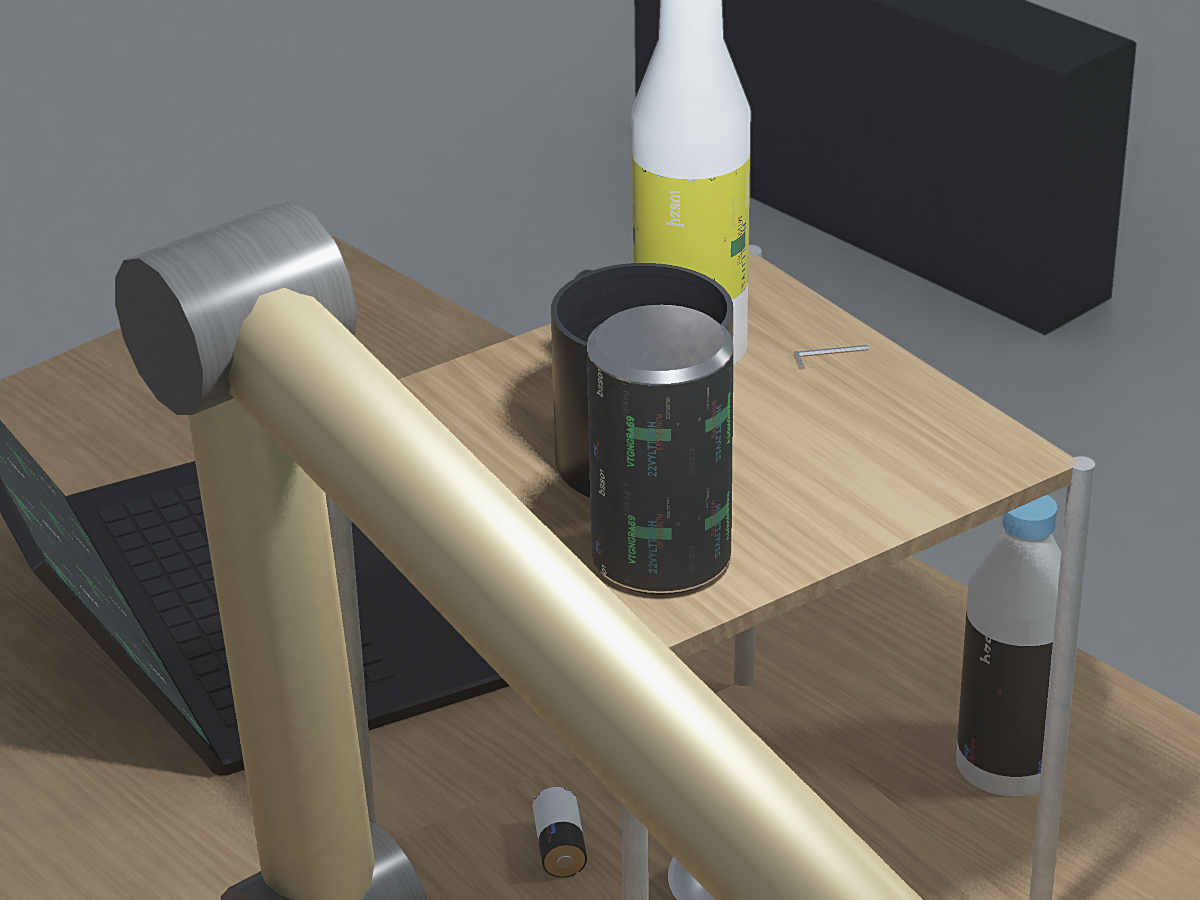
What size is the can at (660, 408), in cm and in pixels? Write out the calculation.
True size ≈ 13.4 cm
Opposite edges: (660, 305), (660, 594)
Apparent size = 594 − 305 = 289 px
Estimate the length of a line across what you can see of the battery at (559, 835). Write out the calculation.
True size ≈ 5.5 cm
Opposite edges: (551, 787), (567, 876)
Apparent size = √((567 − 551)² + (876 − 787)²) = 90 px
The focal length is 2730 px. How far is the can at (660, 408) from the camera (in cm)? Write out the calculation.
Distance = focal length × true size ÷ apparent size = 2730 × 13.4 ÷ 289 = 126.6 cm
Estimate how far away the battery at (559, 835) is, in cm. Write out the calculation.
Distance = focal length × true size ÷ apparent size = 2730 × 5.5 ÷ 90 = 166.8 cm
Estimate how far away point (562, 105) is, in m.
4.444
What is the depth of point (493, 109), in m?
4.437
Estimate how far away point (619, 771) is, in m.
0.977
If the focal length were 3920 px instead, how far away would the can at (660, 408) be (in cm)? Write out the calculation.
Distance = focal length × true size ÷ apparent size = 3920 × 13.4 ÷ 289 = 181.8 cm
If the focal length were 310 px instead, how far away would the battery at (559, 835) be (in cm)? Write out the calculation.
Distance = focal length × true size ÷ apparent size = 310 × 5.5 ÷ 90 = 18.9 cm
